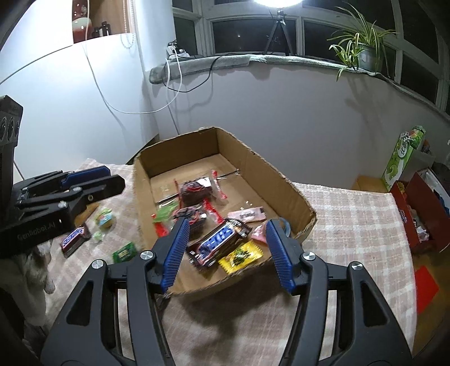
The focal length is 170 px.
Is the dark packet at 222,240 nearer the camera than the cardboard box at 183,158, or is it the reverse?
Answer:
dark packet
Judging by the image, how wide do you think the dark packet at 222,240 is? Report lengths in m. Round it. Digits only.
Answer:
0.03
